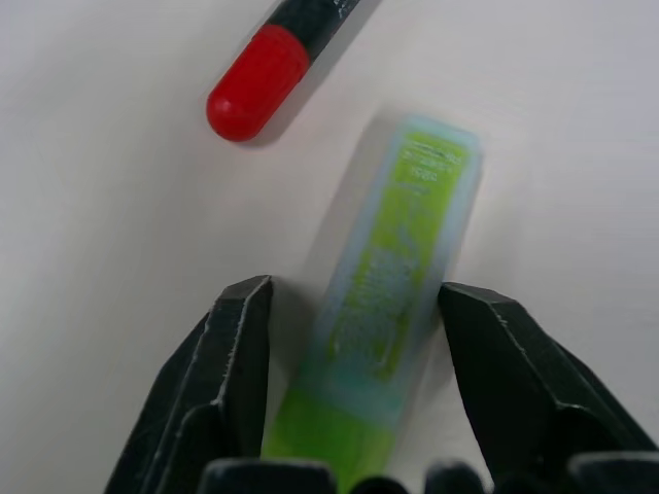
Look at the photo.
Prompt: Which one is closer up, the spot at (456, 394) or the spot at (387, 102)? Use a full sentence.
Response: Comparing the spot at (456, 394) and the spot at (387, 102), the smaller distance from the camera belongs to the spot at (456, 394).

Prompt: Which of the spot at (400, 313) and the spot at (214, 377) is at the front, depth-wise? Use a full sentence.
Response: Of the spot at (400, 313) and the spot at (214, 377), the lower depth value goes to the spot at (214, 377).

Prompt: Please compute the straight-line distance between the spot at (246, 132) and the short chunky light-green highlighter at (396, 310). In inches, please. Use a full sentence.
Response: As the crow flies, the spot at (246, 132) to the short chunky light-green highlighter at (396, 310) is 2.5 inches.

Prompt: What's the z-distance of the short chunky light-green highlighter at (396, 310) from the camera in inches? Use a full sentence.
Response: The distance from the camera to the short chunky light-green highlighter at (396, 310) comes out to 3.8 inches.

Prompt: In this picture, how far from the camera is the spot at (246, 132) in inches? Use a full sentence.
Response: As far as I can tell, the spot at (246, 132) is 4.4 inches from the camera.

Prompt: dist the spot at (232, 78) to the spot at (420, 185) in inches? Use a full sentence.
Response: In the real scene, the spot at (232, 78) and the spot at (420, 185) are separated by 2.3 inches, point to point.

Prompt: what depth is the spot at (420, 185) at
In inches, please. Use a full sentence.
Response: The spot at (420, 185) is at a depth of 4.2 inches.

Prompt: please estimate depth for the spot at (232, 78)
In inches, please. Use a full sentence.
Response: The spot at (232, 78) lies at roughly 4.3 inches from the camera.

